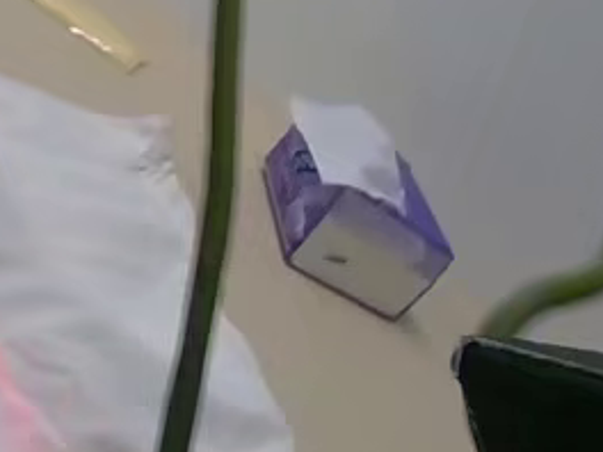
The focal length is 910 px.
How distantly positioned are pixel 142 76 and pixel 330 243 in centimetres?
20.7

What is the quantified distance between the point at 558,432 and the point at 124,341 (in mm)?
301

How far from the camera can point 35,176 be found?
437 mm

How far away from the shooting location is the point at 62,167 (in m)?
0.461

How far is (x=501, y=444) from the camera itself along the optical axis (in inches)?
3.85

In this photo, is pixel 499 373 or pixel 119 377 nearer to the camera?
pixel 499 373

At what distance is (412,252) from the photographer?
553 millimetres

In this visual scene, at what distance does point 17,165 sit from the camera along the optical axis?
43.4 centimetres

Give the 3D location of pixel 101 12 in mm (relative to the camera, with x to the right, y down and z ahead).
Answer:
(-154, -165, 700)

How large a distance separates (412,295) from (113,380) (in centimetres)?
26.0

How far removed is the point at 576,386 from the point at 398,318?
19.53 inches

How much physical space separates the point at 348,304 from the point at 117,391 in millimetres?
269

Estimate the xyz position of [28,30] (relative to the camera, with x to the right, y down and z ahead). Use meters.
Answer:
(-0.181, -0.131, 0.594)

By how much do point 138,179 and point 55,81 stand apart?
10.7 centimetres

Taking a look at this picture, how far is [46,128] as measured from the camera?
0.483 metres

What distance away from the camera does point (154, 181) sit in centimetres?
51.8

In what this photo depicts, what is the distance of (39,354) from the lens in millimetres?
332

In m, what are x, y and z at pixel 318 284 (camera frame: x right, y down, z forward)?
(0.009, 0.036, 0.572)

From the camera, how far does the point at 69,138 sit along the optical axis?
0.492 metres
